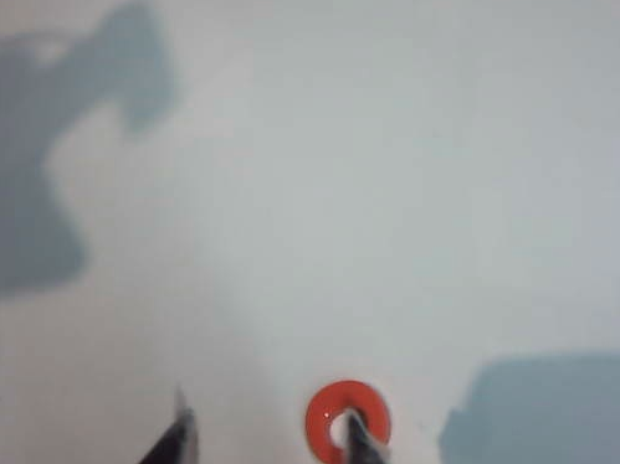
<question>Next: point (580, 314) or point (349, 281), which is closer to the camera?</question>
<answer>point (580, 314)</answer>
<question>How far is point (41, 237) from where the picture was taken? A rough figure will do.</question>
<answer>~10 inches</answer>
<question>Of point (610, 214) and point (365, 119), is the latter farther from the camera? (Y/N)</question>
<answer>Y</answer>
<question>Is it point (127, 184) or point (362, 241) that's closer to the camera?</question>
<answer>point (362, 241)</answer>
